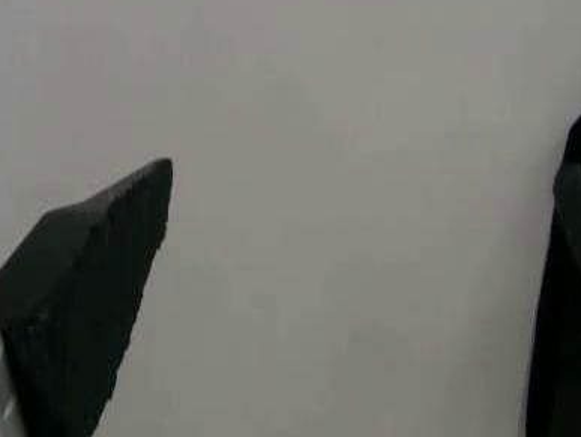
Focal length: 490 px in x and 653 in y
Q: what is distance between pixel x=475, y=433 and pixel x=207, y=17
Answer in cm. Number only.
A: 42.1
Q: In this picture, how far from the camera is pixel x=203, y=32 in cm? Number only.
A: 44.5
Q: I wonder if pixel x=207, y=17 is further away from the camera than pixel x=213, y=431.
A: no
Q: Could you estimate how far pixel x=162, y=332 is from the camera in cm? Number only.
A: 52.3
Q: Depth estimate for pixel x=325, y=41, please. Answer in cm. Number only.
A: 43.7
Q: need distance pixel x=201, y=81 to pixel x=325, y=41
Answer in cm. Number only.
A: 11.8
